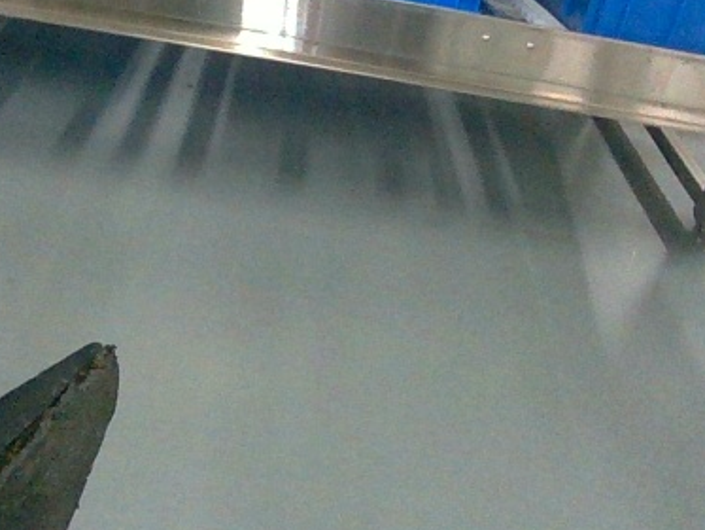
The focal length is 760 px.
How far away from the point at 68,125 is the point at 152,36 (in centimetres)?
42.9

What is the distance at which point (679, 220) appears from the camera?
1343 millimetres

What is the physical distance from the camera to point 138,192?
1.130 metres

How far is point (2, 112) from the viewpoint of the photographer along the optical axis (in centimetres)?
119.0

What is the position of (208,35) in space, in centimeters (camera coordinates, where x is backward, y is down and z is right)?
(-89.7, -28.2, -17.5)

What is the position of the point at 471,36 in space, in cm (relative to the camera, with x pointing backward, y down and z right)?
(-87.9, -26.7, 13.9)

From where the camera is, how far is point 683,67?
3.020 feet

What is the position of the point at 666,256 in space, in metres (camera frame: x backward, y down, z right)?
(-1.227, -0.016, 0.489)

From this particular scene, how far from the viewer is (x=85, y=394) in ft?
0.294

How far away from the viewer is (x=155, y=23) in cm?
88.7

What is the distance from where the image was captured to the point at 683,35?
0.939 meters

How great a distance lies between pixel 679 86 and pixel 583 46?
5.40 inches

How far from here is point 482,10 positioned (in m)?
0.984

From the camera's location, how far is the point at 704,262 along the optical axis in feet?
4.065
